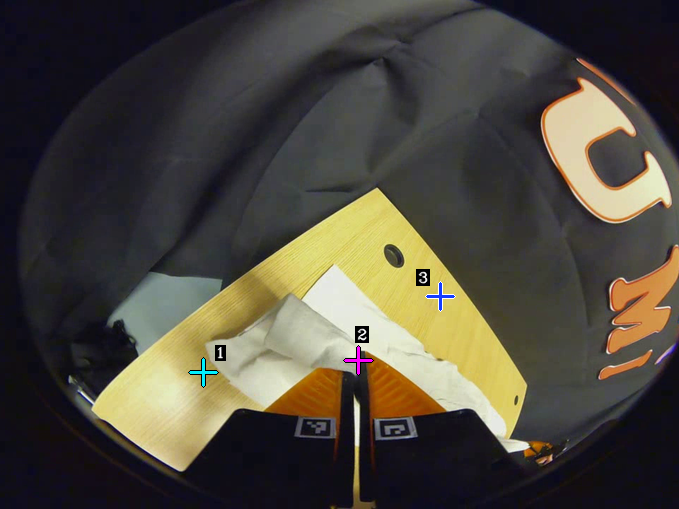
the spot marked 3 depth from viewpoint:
49.7 cm
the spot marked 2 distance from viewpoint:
12.3 cm
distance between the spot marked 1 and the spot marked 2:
20.0 cm
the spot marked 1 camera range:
19.1 cm
